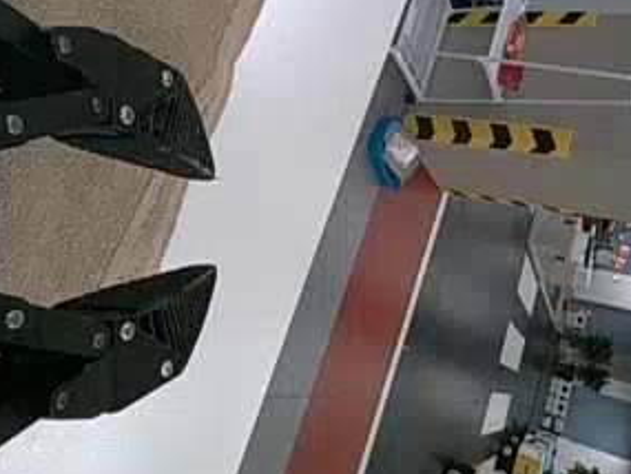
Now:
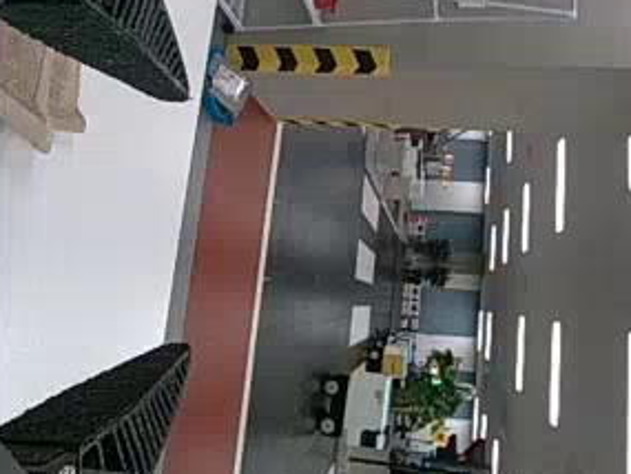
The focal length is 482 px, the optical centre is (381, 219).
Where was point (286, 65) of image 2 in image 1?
[460, 138]
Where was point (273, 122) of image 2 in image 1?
[439, 192]
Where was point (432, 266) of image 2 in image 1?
[589, 365]
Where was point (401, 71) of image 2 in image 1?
[583, 155]
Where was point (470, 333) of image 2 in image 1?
[626, 455]
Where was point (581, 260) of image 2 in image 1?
out of view
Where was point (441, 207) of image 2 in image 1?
[608, 301]
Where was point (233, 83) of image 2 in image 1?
[405, 150]
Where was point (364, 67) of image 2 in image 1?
[541, 147]
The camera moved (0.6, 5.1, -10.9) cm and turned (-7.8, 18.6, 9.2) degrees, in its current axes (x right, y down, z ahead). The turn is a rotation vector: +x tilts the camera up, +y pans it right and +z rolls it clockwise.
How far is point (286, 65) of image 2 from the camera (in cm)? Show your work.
Same point in image 1: (460, 138)
Lens distortion: small
Without the rotation = (460, 138) rotated by (7.8, -18.6, -9.2) degrees = (282, 68)
Parallax in x = 282 - 286 = -4 px, too small to triangulate
Depth by eye ≈ 229.3 cm
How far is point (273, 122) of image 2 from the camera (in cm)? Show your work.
Same point in image 1: (439, 192)
Lens distortion: small
Without the rotation = (439, 192) rotated by (7.8, -18.6, -9.2) degrees = (270, 128)
Parallax in y = 128 - 122 = 6 px, too small to triangulate
Depth by eye ≈ 308.3 cm
